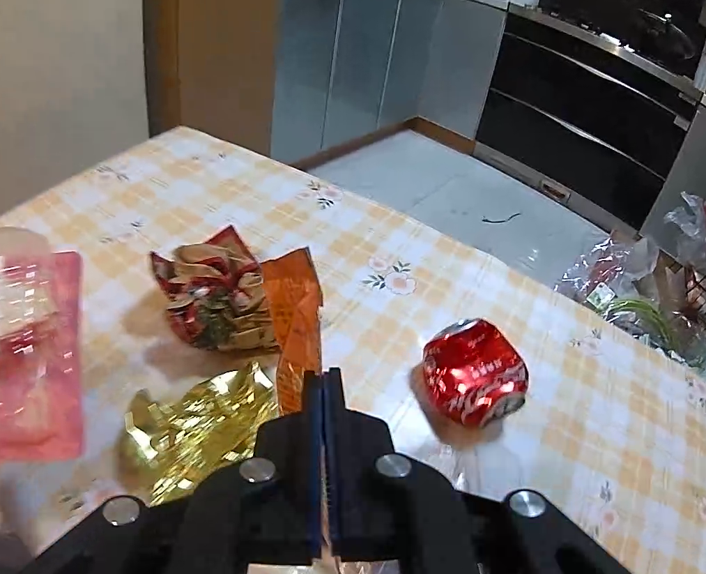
The depth of the point at [50, 166] is 0.729 m.
The scene depth at the point at [269, 69] is 1.027 m.
Between the point at [681, 323] and the point at [667, 365], the greater distance from the camera belongs to the point at [681, 323].
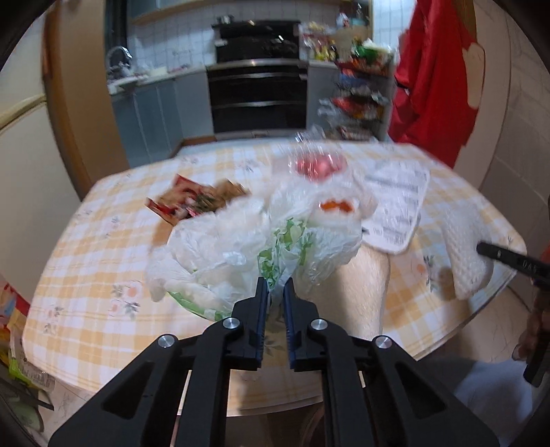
The depth of the point at [423, 257] is 0.276 m.
The scene depth at the point at [279, 154] is 0.533 m.
Between the point at [205, 305] and the point at [217, 82], the greater distance from the camera belongs to the point at [217, 82].
